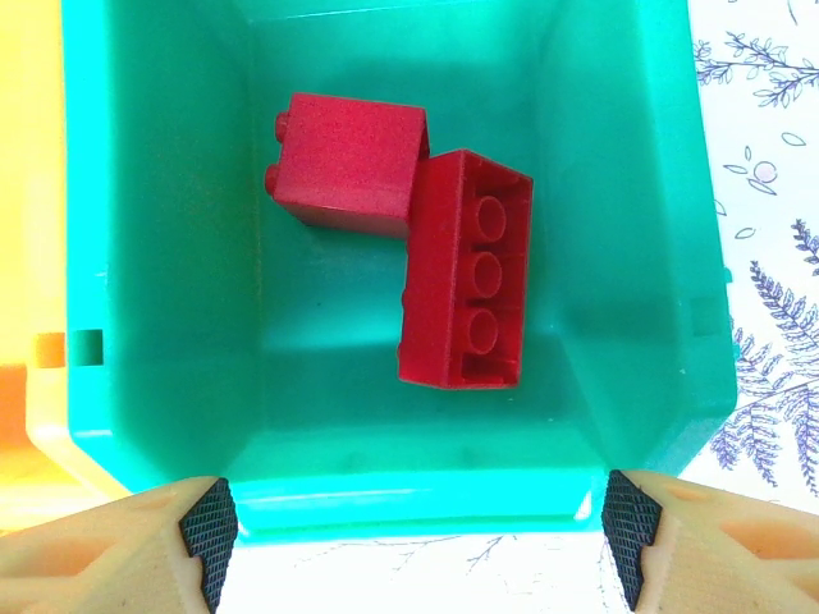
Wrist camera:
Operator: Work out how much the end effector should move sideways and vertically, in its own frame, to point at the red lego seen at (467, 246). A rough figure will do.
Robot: 1 cm to the right, 3 cm up.
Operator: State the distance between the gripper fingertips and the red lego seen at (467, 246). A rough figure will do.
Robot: 7 cm.
